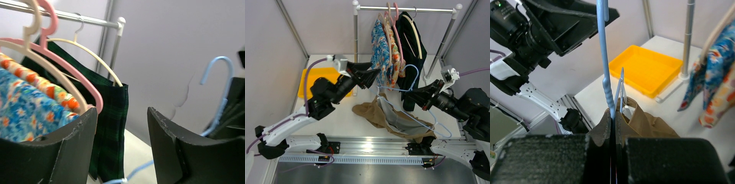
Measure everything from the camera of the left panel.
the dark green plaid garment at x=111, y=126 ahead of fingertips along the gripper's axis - 139mm
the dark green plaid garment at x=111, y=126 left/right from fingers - left: 35mm
